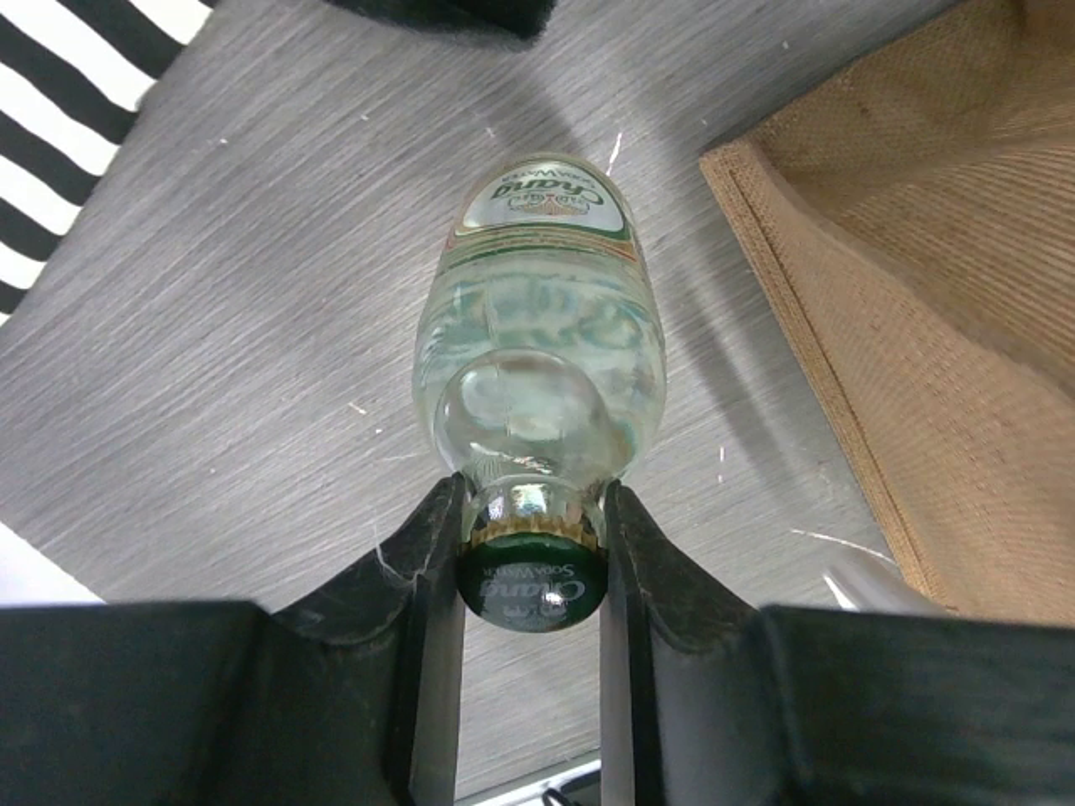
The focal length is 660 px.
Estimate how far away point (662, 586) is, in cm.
8.3
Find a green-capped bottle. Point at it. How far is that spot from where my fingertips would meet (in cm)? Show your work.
Where the fingertips would meet: pixel (527, 481), depth ~ 14.9 cm
Green-capped bottle: pixel (540, 356), depth ~ 14.4 cm
Ahead = object depth - fingertip depth = 14.4 - 14.9 = -0.5 cm
Right of the fingertips ~ 0.3 cm
Down from the fingertips ~ -2.8 cm
Distance = sqrt(ahead**2 + right**2 + down**2) = sqrt((-0.5)**2 + 0.3**2 + (-2.8)**2) = 2.9 cm
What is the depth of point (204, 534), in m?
0.409
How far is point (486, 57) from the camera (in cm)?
27.6
